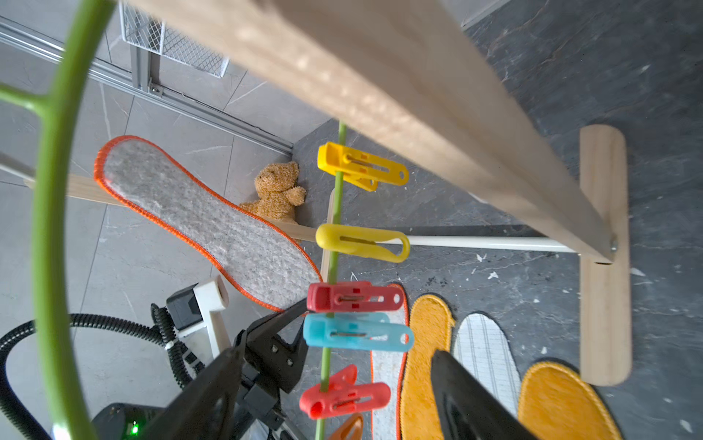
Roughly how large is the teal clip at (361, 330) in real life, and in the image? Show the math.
Real size ≈ 5.9 cm
Edges: (303, 327), (412, 333)
Size in pixels = sqrt((412 - 303)^2 + (333 - 327)^2) = 109 px
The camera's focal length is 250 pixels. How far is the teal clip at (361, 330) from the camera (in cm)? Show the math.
Depth = focal length * real size / size in pixels = 250 * 5.9 / 109 = 13.5 cm
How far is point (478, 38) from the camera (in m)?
0.36
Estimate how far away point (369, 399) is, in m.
0.14
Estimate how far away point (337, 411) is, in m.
0.13
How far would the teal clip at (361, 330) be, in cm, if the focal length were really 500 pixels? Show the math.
Depth = focal length * real size / size in pixels = 500 * 5.9 / 109 = 27.1 cm
